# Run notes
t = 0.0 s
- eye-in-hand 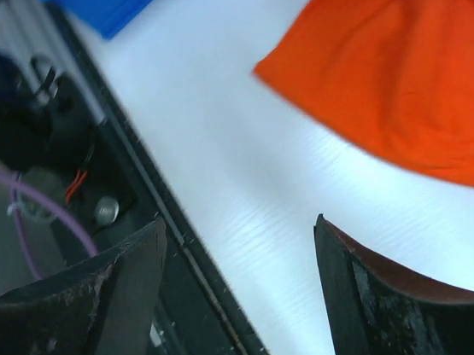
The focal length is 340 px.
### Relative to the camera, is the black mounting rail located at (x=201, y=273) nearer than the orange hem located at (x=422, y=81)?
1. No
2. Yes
1

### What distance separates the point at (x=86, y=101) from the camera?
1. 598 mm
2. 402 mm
2

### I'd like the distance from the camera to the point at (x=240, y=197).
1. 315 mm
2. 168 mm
1

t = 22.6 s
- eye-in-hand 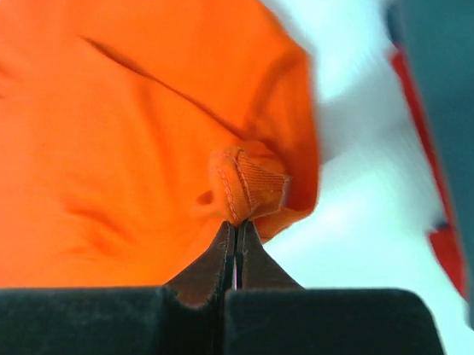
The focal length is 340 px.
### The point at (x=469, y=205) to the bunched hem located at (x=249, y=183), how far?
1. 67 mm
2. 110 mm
2

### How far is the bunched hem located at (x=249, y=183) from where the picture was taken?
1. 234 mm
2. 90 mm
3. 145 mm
3

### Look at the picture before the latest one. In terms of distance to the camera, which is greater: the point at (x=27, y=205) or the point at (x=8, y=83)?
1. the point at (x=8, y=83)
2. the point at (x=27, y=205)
2

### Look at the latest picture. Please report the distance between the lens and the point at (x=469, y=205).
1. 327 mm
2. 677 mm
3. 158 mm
3

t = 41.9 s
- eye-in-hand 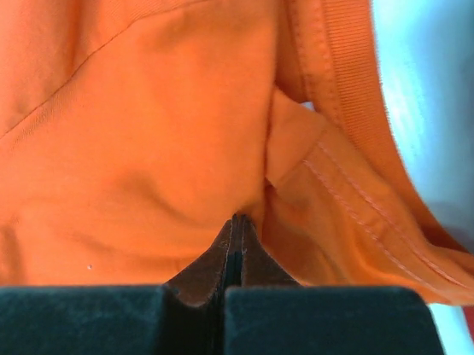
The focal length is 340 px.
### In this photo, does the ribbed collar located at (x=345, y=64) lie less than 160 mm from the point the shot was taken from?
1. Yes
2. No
1

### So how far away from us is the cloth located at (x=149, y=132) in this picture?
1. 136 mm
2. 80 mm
1

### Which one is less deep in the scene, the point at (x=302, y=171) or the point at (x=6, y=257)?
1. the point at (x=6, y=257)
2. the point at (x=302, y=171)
2

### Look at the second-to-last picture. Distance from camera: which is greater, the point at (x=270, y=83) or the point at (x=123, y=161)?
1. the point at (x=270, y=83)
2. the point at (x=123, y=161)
2

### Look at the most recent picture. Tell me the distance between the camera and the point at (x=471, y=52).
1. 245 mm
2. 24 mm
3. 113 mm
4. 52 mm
3

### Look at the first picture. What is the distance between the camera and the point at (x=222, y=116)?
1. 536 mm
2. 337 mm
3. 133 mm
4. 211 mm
2

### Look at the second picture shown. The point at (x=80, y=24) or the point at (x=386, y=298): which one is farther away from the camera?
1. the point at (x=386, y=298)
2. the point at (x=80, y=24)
2

